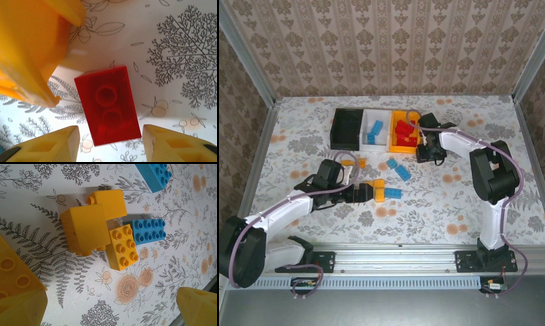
In this image, the depth of the red brick at (108, 105) is roughly 83 millimetres.
The front-to-back separation from the surface at (108, 80) back to the surface at (115, 145) is 30 millimetres.
The surface at (181, 56) appears at a camera distance of 96 millimetres.
The camera is separated from the surface at (168, 11) by 90 millimetres.
Looking through the camera, the surface at (30, 135) is about 114 millimetres away.
